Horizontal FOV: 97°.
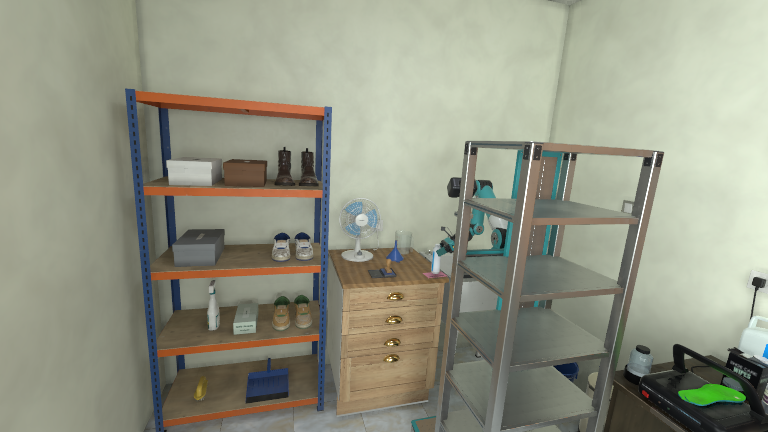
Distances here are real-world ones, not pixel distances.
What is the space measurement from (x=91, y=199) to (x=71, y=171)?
0.166m

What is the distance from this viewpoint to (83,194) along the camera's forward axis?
4.328 feet

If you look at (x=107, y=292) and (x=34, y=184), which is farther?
(x=107, y=292)

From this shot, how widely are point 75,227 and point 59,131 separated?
347mm

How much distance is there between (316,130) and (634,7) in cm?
204.4

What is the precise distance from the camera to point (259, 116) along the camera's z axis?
2067mm

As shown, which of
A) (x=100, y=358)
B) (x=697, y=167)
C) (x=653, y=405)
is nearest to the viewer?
(x=653, y=405)

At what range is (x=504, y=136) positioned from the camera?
8.401 ft

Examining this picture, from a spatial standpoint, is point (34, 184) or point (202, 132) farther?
point (202, 132)

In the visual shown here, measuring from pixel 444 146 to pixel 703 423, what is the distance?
6.153 feet

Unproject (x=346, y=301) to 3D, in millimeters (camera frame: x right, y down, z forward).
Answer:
(-203, 464, 1852)

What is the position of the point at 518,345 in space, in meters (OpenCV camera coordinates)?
(0.510, 0.491, 1.294)

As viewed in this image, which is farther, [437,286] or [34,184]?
[437,286]

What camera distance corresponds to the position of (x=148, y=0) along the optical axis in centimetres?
180.1

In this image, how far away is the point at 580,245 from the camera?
94.29 inches

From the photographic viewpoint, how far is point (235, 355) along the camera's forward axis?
234.0 centimetres

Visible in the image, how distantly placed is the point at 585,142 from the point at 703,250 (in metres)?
0.966

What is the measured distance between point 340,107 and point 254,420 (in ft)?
6.444

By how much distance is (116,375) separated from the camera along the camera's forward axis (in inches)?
62.20

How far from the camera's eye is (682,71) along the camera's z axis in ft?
5.851

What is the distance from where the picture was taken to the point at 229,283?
2227 millimetres

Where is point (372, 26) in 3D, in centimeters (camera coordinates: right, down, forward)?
(-7.2, -118.7, 213.7)

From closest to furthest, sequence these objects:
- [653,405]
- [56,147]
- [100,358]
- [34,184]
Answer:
1. [34,184]
2. [56,147]
3. [653,405]
4. [100,358]
